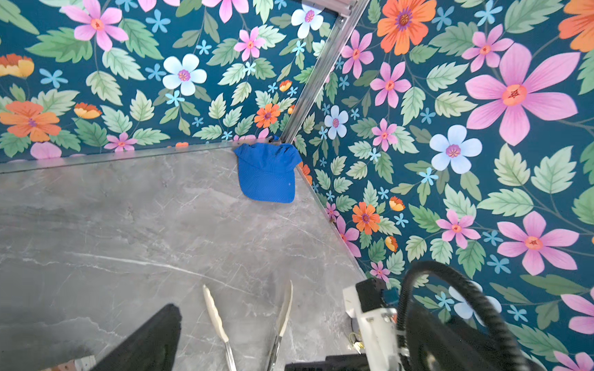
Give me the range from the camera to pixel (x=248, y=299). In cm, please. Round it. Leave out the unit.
46
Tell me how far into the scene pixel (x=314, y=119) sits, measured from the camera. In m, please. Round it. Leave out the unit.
0.73
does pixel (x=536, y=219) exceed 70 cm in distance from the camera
no
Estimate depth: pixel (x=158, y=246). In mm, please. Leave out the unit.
447
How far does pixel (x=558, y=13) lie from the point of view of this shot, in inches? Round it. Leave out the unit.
13
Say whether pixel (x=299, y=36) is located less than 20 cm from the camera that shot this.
no
